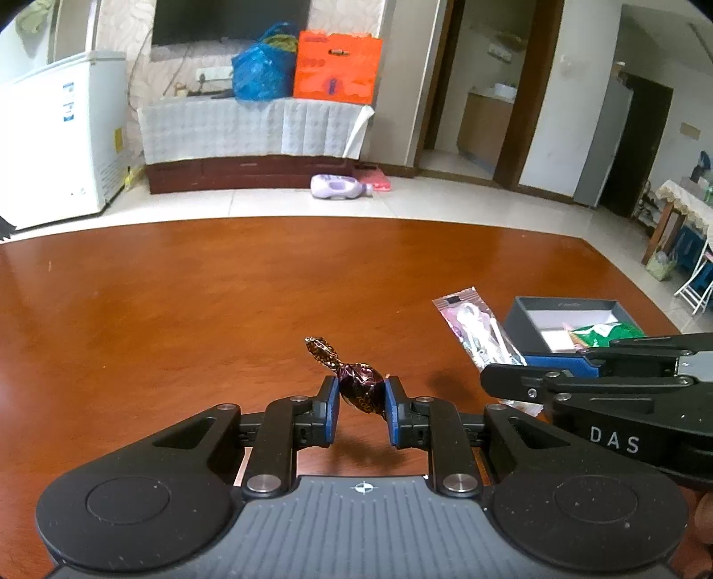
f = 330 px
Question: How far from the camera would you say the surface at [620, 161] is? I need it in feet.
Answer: 9.9

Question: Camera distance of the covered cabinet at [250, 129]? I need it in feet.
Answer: 5.2

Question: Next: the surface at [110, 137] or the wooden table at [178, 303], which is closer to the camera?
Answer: wooden table at [178, 303]

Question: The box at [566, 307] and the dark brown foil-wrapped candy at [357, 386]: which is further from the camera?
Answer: box

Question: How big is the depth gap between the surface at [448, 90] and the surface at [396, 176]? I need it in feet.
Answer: 2.1

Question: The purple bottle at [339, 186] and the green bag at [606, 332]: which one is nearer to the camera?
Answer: green bag

